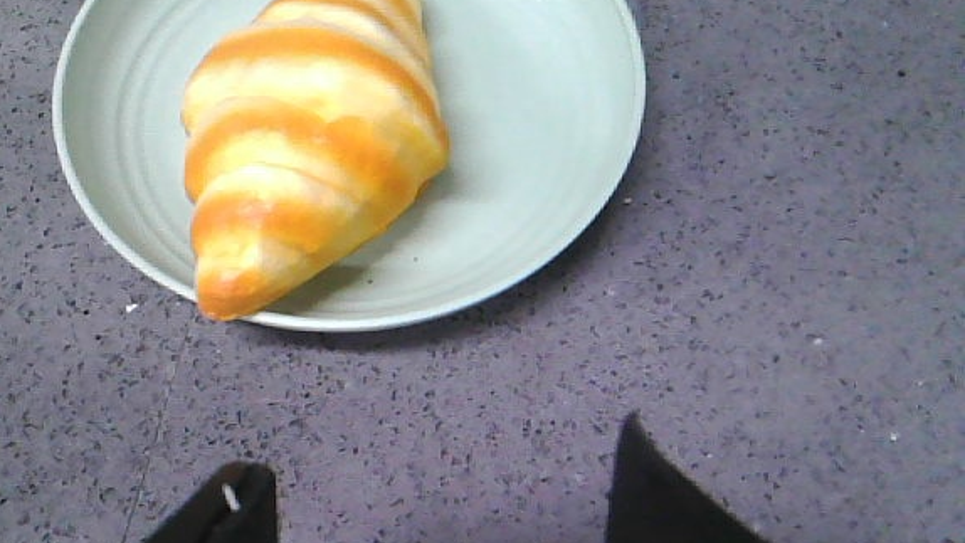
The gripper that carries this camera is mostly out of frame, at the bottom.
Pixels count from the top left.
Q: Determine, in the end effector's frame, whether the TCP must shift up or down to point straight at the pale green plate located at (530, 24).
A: up
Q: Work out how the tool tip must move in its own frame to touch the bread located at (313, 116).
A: 3.5 cm to the left; 3.5 cm up; 13.8 cm forward
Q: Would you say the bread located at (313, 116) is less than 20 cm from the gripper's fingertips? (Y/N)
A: Y
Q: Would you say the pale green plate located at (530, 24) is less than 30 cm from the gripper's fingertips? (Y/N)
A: Y
